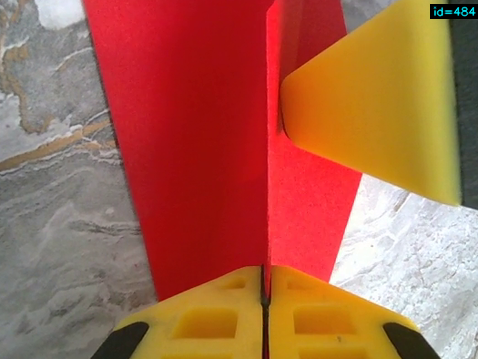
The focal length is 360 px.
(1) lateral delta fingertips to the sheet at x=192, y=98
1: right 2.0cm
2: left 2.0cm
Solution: 2
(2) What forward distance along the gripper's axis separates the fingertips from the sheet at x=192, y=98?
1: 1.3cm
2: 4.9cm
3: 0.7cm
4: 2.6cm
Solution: 4
